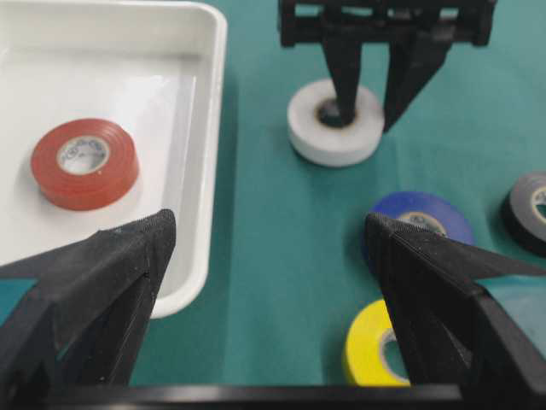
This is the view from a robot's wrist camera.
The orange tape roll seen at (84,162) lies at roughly 16.2 inches from the camera.
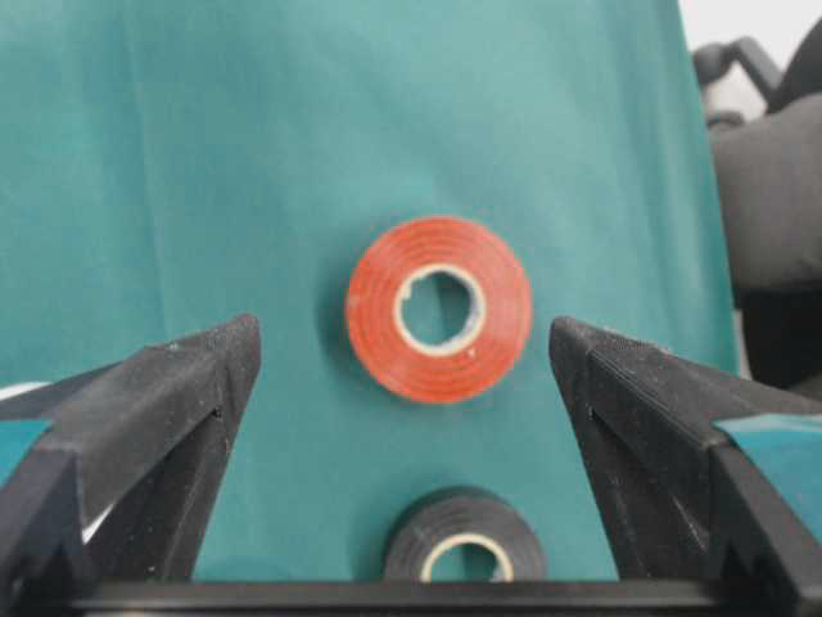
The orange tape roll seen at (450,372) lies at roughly 13.0 inches from the camera.
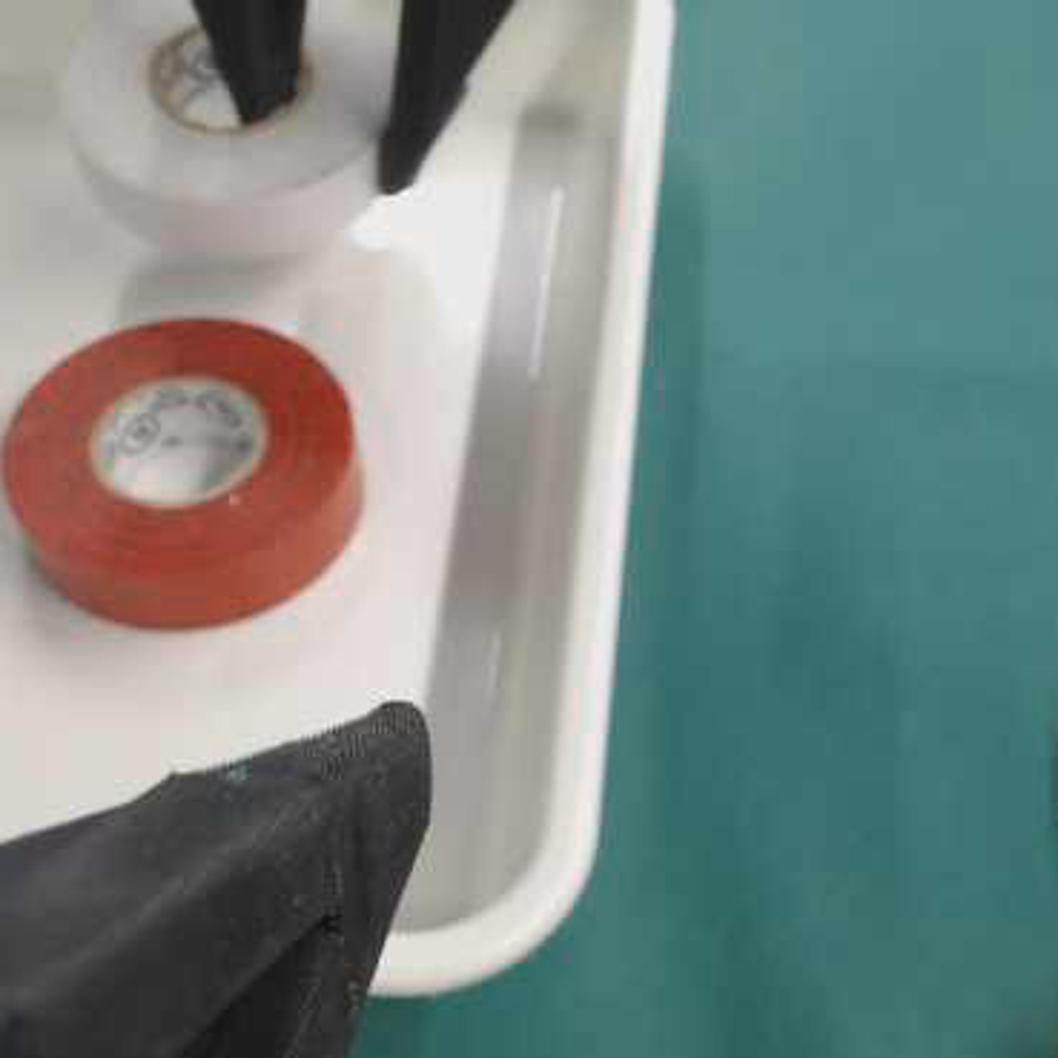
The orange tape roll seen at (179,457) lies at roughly 16.2 inches from the camera.
